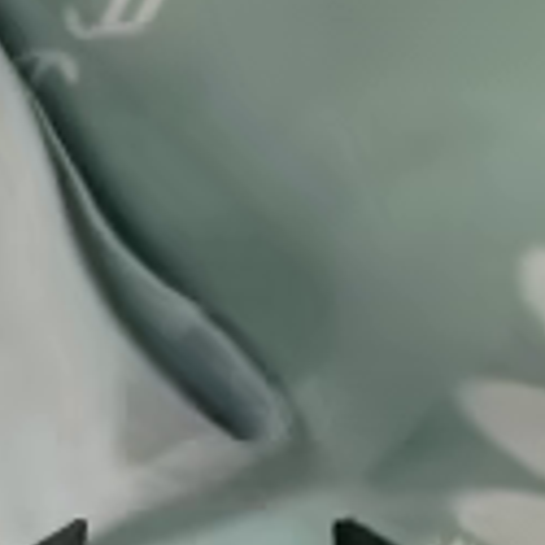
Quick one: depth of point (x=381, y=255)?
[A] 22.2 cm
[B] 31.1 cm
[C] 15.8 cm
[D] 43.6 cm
C

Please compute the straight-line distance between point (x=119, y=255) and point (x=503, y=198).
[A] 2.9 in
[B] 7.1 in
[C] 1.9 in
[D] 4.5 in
A

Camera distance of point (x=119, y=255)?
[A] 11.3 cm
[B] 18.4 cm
B

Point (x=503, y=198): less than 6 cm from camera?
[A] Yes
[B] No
B

